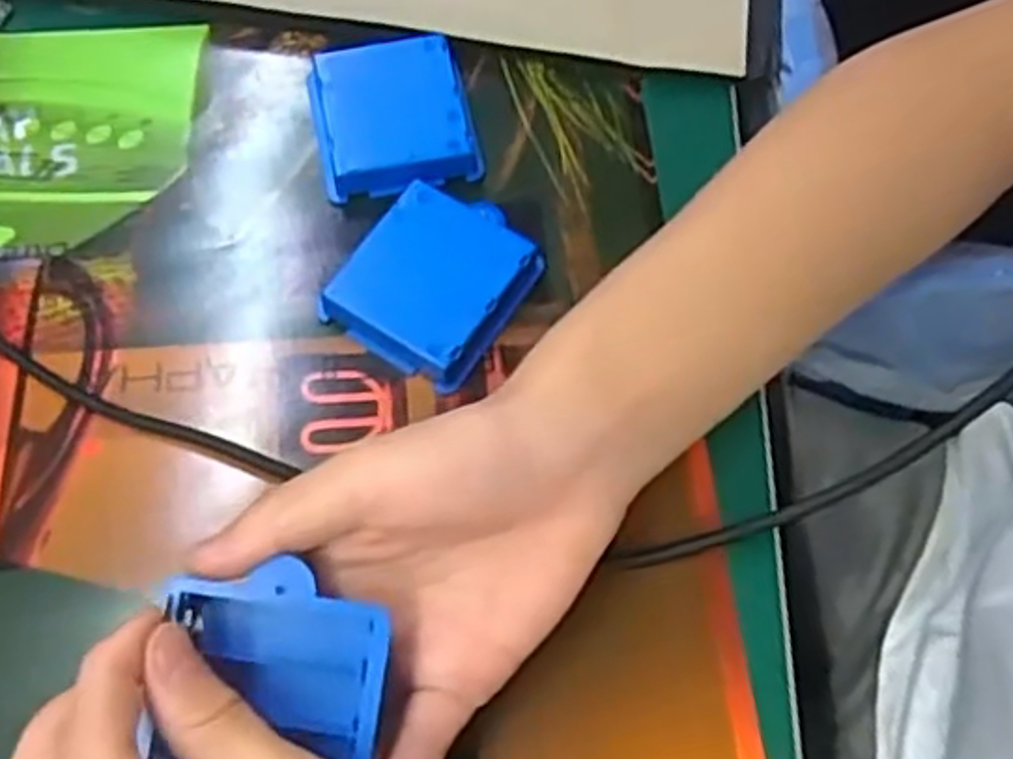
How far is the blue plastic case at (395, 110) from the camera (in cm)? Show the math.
Endpoints: (315, 132), (467, 104)
Actual span ≈ 6.4 cm
Apparent span = √((467 - 315)² + (132 - 104)²) = 155 px
Focal length ≈ 1090 px
Depth = focal length · actual span / apparent span = 1090 · 6.4 / 155 = 45.0 cm
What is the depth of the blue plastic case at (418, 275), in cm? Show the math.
Endpoints: (492, 206), (380, 358)
Actual span ≈ 7.3 cm
Apparent span = √((492 - 380)² + (358 - 206)²) = 189 px
Depth = focal length · actual span / apparent span = 1090 · 7.3 / 189 = 42.1 cm
